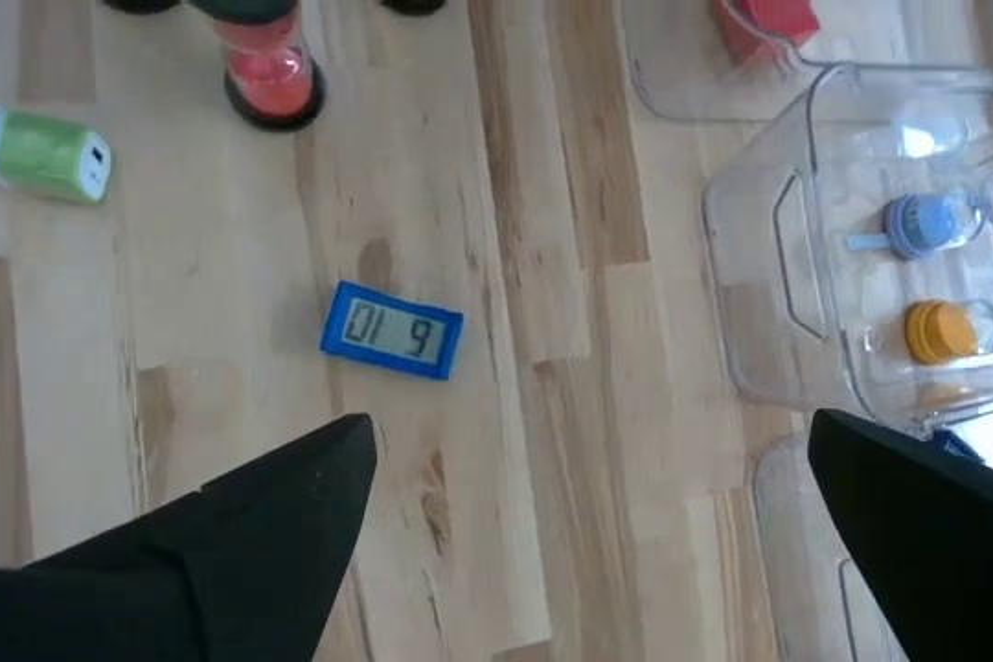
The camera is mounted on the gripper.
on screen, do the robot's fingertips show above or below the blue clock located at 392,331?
The robot's fingertips appear below the blue clock located at 392,331 in the 2D image.
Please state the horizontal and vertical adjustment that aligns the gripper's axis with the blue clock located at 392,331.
It's 8.7 cm to the left and 4.7 cm down.
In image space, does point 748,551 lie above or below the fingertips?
Point 748,551 appears below the fingertips in the photo.
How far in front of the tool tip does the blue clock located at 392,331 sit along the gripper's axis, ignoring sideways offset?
Looks like 17.7 cm.
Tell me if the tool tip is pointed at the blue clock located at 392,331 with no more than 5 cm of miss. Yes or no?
No
